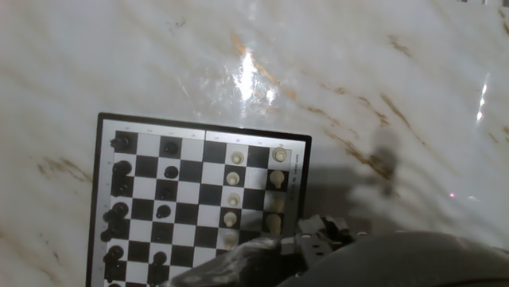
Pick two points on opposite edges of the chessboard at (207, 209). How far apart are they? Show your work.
Real size ~ 21.5 cm
Edge pixels: (92, 199), (299, 218)
Apparent size = sqrt((299 - 92)**2 + (218 - 199)**2) = 208 px
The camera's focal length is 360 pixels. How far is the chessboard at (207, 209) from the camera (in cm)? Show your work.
Depth = focal length * real size / apparent size = 360 * 21.5 / 208 = 37.2 cm
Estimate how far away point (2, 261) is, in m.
0.390
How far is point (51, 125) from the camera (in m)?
0.381
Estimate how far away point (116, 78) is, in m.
0.379
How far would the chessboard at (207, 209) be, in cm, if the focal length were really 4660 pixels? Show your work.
Depth = focal length * real size / apparent size = 4660 * 21.5 / 208 = 481.7 cm
